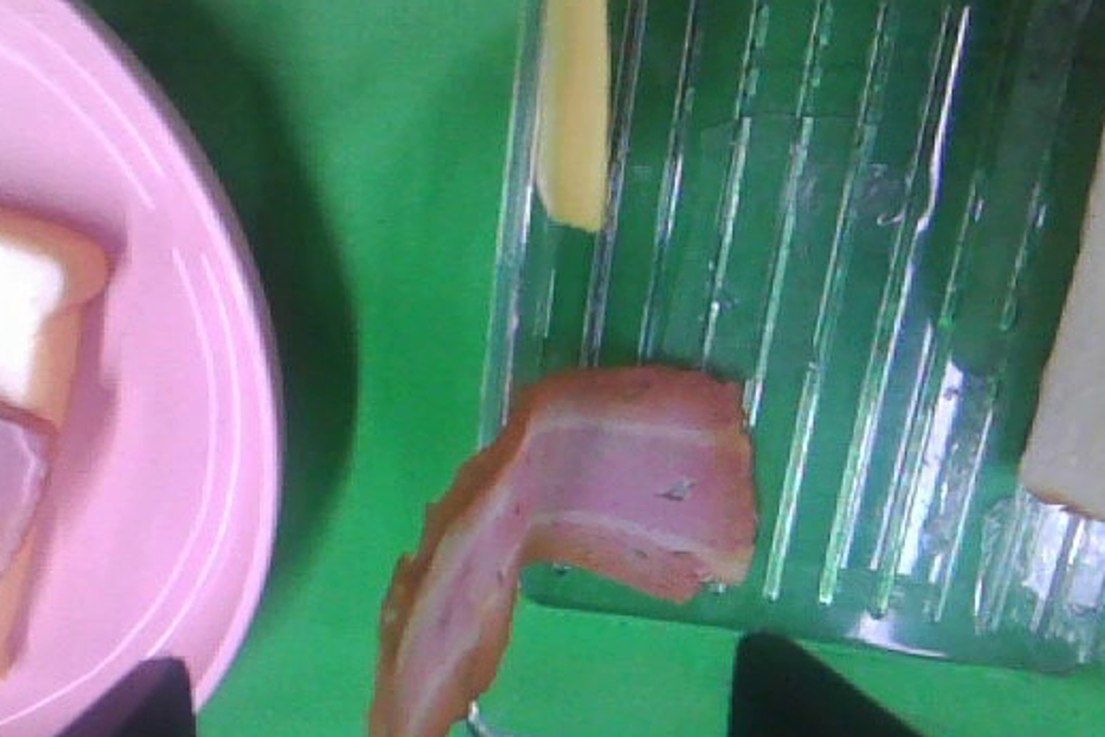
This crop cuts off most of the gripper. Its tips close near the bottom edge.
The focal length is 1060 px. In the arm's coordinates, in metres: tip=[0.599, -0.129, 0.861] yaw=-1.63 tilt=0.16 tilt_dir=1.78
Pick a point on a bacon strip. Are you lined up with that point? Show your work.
Bacon strip: pixel (618, 473)
Spot straight below the gripper: (480, 568)
Offset right in the picture ≈ 0.021 m
Offset up in the picture ≈ -0.013 m (measured parallel to the ground, though from here the point appears above the landing spot)
Picture right, in the arm's axes = (cos(yaw), sin(yaw)) = (cos(-1.63), sin(-1.63)) = (-0.059, -0.998)
Picture up, in the arm's axes = (-sin(yaw), cos(yaw)) = (0.998, -0.059)
Move = offset right × picture right + offset up × picture up = 0.021 × (-0.059, -0.998) + (-0.013) × (0.998, -0.059) = (-0.014, -0.020) m
Goal = tip + move = (0.599, -0.129) + (-0.014, -0.020) = (0.585, -0.149) m
Length of the move = √((-0.014)² + (-0.020)²) = 0.024 m
Lined up (within 0.02 m)? 0.024 ≥ 0.02, so no
